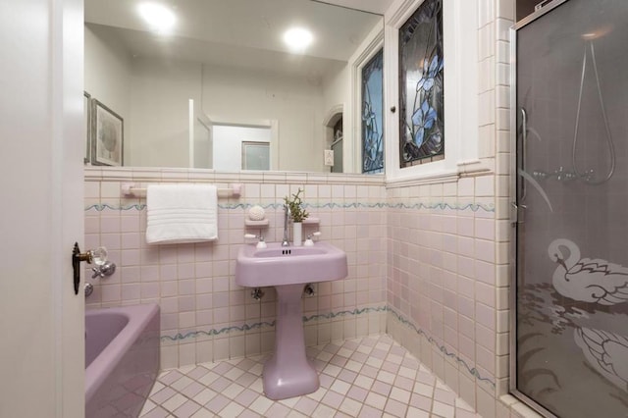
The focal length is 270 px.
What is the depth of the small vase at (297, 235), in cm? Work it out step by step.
Edge pixels: (297, 222), (297, 246)
Real span: about 14.7 cm
Apparent span = 246 - 222 = 24 px
Distance from the camera = focal length * real span / apparent span = 270 * 14.7 / 24 = 165.4 cm
